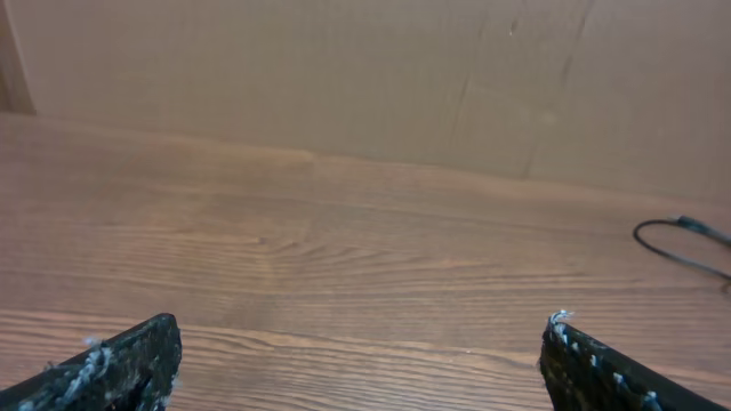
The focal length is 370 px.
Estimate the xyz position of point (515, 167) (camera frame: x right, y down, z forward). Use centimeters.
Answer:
(25.6, -6.7, 63.8)

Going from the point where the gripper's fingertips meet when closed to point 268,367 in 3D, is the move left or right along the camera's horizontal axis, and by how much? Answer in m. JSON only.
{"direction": "left", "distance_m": 0.070}

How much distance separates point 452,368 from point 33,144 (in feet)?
2.00

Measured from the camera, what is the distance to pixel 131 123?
0.59 metres

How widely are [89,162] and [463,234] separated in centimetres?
49.4

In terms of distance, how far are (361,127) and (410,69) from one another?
0.12 metres

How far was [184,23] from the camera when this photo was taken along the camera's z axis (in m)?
0.52

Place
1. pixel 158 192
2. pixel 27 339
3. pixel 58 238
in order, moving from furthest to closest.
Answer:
pixel 158 192, pixel 58 238, pixel 27 339

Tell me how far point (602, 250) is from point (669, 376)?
0.19 m

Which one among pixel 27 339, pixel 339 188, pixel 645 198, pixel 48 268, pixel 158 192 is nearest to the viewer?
pixel 27 339

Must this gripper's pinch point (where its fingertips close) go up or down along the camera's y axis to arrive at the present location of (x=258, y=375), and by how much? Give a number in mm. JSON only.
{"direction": "down", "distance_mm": 86}

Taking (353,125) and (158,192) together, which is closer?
(158,192)

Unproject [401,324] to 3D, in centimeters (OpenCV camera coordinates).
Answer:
(3.0, 10.2, 32.0)

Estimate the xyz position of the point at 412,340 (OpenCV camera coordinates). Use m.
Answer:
(0.038, 0.111, 0.307)

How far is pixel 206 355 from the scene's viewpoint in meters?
0.27

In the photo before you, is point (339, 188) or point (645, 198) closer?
point (339, 188)

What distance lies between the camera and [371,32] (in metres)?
0.53

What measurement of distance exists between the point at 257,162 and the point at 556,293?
1.394 feet

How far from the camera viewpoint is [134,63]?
0.55 meters

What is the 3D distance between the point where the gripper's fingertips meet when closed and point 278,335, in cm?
22.0

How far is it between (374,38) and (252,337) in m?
0.44

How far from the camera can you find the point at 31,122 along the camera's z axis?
56.4 cm

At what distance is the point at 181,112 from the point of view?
1.914ft

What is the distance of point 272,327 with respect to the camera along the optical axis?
0.30 m

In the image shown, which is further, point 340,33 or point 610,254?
point 340,33

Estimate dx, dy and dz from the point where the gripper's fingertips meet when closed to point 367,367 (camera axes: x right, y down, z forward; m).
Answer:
(0.001, 0.088, 0.185)

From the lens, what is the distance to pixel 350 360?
0.28m
